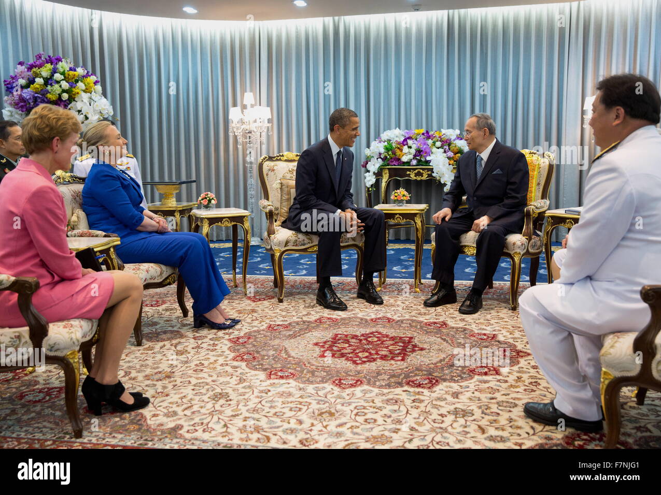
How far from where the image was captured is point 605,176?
7.00 feet

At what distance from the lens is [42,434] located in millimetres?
2422

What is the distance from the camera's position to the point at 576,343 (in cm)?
246

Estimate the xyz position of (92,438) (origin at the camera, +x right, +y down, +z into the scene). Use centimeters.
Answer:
(-102, 82, 239)

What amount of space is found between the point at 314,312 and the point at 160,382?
170 cm

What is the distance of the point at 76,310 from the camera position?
2.40 m

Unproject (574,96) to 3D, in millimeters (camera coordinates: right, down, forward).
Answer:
(3474, -2150, 7937)

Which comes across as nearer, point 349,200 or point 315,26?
point 349,200

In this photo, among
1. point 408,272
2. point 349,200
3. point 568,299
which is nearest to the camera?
point 568,299

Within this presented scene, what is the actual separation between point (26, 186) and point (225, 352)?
5.43 ft

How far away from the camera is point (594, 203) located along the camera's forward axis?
7.07 feet

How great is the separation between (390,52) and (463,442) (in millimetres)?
7245

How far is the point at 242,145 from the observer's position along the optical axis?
8878 millimetres

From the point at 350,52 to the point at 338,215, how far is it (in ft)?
15.4

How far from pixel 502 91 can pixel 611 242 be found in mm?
6638

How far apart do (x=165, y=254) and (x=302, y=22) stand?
5978mm

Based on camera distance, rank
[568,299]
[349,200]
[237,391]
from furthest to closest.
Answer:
1. [349,200]
2. [237,391]
3. [568,299]

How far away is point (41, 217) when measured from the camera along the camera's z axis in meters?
2.30

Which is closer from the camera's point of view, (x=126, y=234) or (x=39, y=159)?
(x=39, y=159)

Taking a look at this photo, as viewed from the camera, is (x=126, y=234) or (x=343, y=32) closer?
(x=126, y=234)

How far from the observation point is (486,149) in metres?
4.77

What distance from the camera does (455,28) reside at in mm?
8201
